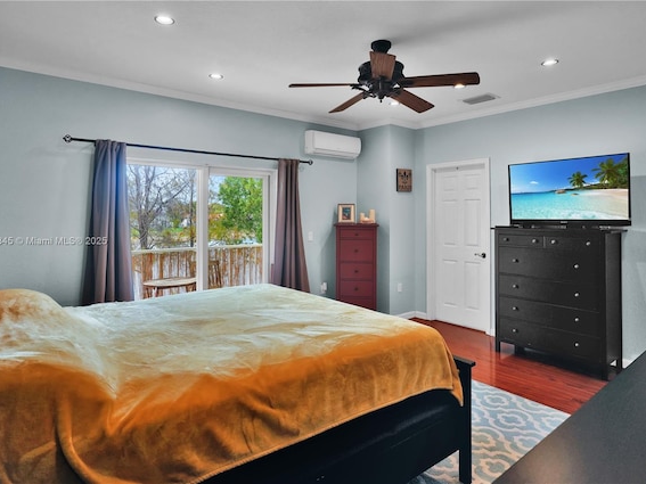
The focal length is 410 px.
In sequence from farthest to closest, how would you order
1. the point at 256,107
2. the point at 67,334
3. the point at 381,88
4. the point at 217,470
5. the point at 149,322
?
the point at 256,107 → the point at 381,88 → the point at 149,322 → the point at 67,334 → the point at 217,470

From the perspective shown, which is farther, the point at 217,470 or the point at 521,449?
the point at 521,449

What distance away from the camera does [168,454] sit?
4.23ft

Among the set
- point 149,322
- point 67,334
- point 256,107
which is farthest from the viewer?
point 256,107

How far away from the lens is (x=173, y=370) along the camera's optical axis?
155 centimetres

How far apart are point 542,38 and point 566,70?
80cm

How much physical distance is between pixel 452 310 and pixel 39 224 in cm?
454

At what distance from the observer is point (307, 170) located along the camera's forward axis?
507cm

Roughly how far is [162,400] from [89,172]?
2.96 m

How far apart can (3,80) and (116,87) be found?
2.68 ft

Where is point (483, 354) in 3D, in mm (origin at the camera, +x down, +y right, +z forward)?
(1136, 1620, 4106)

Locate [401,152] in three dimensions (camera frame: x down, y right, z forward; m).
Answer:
(-1.17, 1.02, 5.28)

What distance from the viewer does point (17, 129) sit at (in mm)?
3299

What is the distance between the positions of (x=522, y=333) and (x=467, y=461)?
87.0 inches

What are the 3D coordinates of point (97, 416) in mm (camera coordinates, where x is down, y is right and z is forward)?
(520, -673, 1225)

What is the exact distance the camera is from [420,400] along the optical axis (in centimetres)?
202

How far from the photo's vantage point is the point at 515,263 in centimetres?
399

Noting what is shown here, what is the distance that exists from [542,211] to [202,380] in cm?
378

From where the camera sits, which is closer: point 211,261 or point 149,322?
point 149,322

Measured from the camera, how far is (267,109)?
184 inches

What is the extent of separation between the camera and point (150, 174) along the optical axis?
409 centimetres

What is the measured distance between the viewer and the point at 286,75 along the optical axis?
3590 millimetres

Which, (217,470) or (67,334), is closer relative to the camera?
(217,470)
